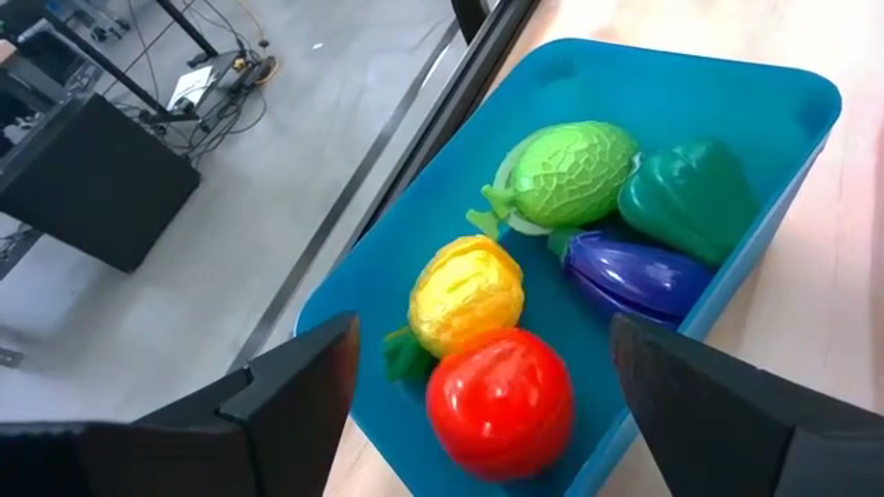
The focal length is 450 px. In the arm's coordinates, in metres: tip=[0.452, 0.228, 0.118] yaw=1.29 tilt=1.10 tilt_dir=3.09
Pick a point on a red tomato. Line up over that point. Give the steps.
Red tomato: at (500, 402)
Spot straight below the gripper: (544, 408)
Error right in the picture ≈ -0.013 m
Error up in the picture ≈ 0.003 m
Picture right, in the arm's axes = (cos(yaw), sin(yaw)) = (cos(1.29), sin(1.29)) = (0.277, 0.961)
Picture up, in the arm's axes = (-sin(yaw), cos(yaw)) = (-0.961, 0.277)
Move = error right × picture right + error up × picture up = -0.013 × (0.277, 0.961) + 0.003 × (-0.961, 0.277) = (-0.006, -0.012) m
New position = tip + move = (0.452, 0.228) + (-0.006, -0.012) = (0.446, 0.216) m
Length of the move = √((-0.006)² + (-0.012)²) = 0.013 m
Lined up already (within 0.02 m)? 0.013 < 0.02, so yes
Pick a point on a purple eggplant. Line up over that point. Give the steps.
Purple eggplant: at (638, 276)
Spot straight below the gripper: (544, 408)
Error right in the picture ≈ 0.043 m
Error up in the picture ≈ 0.051 m
Picture right, in the arm's axes = (cos(yaw), sin(yaw)) = (cos(1.29), sin(1.29)) = (0.277, 0.961)
Picture up, in the arm's axes = (-sin(yaw), cos(yaw)) = (-0.961, 0.277)
Move = error right × picture right + error up × picture up = 0.043 × (0.277, 0.961) + 0.051 × (-0.961, 0.277) = (-0.037, 0.055) m
New position = tip + move = (0.452, 0.228) + (-0.037, 0.055) = (0.415, 0.283) m
Length of the move = √((-0.037)² + 0.055²) = 0.066 m
Lined up already (within 0.02 m)? 0.066 ≥ 0.02, so no
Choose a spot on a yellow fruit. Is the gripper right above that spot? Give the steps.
Yellow fruit: at (467, 293)
Spot straight below the gripper: (544, 408)
Error right in the picture ≈ -0.025 m
Error up in the picture ≈ 0.053 m
Picture right, in the arm's axes = (cos(yaw), sin(yaw)) = (cos(1.29), sin(1.29)) = (0.277, 0.961)
Picture up, in the arm's axes = (-sin(yaw), cos(yaw)) = (-0.961, 0.277)
Move = error right × picture right + error up × picture up = -0.025 × (0.277, 0.961) + 0.053 × (-0.961, 0.277) = (-0.058, -0.009) m
New position = tip + move = (0.452, 0.228) + (-0.058, -0.009) = (0.394, 0.219) m
Length of the move = √((-0.058)² + (-0.009)²) = 0.059 m
Lined up (within 0.02 m)? 0.059 ≥ 0.02, so no
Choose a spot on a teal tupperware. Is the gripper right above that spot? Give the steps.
Teal tupperware: at (774, 124)
Spot straight below the gripper: (544, 408)
Error right in the picture ≈ 0.103 m
Error up in the picture ≈ 0.089 m
Picture right, in the arm's axes = (cos(yaw), sin(yaw)) = (cos(1.29), sin(1.29)) = (0.277, 0.961)
Picture up, in the arm's axes = (-sin(yaw), cos(yaw)) = (-0.961, 0.277)
Move = error right × picture right + error up × picture up = 0.103 × (0.277, 0.961) + 0.089 × (-0.961, 0.277) = (-0.057, 0.124) m
New position = tip + move = (0.452, 0.228) + (-0.057, 0.124) = (0.395, 0.352) m
Length of the move = √((-0.057)² + 0.124²) = 0.136 m
Lined up (within 0.02 m)? 0.136 ≥ 0.02, so no
